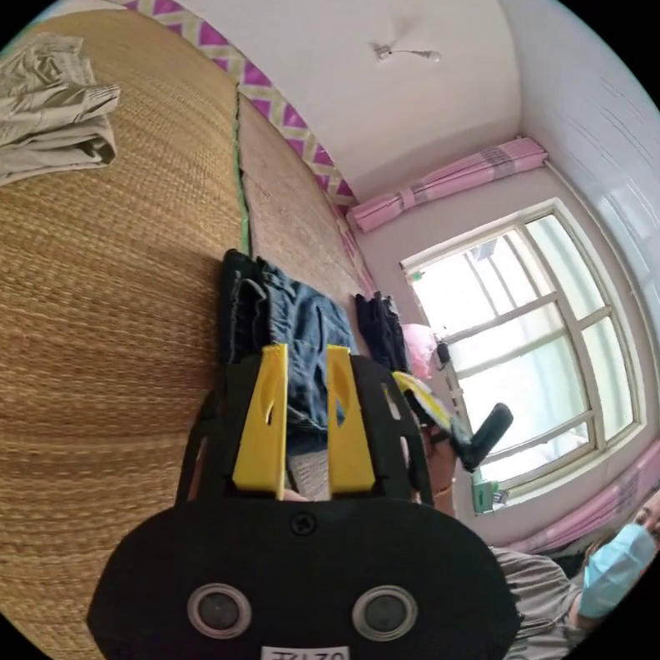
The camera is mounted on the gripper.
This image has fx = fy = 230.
Say which is more distant from the camera: the spot at (x=465, y=285) or the spot at (x=196, y=253). Answer in JSON. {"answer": "spot at (x=465, y=285)"}
camera to the spot at (x=479, y=512) distance pls
Answer in cm. Answer in JSON. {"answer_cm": 143.6}
Where along the depth axis is the spot at (x=122, y=216), counting from the camera? Answer in cm. Answer in JSON. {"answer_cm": 19.0}
Estimate how far the spot at (x=465, y=285) lies from the spot at (x=240, y=419) in the physical scene. Answer in cm. Answer in JSON. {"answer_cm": 258.5}
What depth would a depth sensor at the camera report for the spot at (x=240, y=419)? Answer in cm. Answer in JSON. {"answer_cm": 7.6}
Need depth of the spot at (x=321, y=470) from the camera. Answer in cm. Answer in JSON. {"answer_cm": 36.8}
Could you estimate how far the spot at (x=347, y=140) is from the camera? Answer in cm. Answer in JSON. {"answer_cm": 178.8}
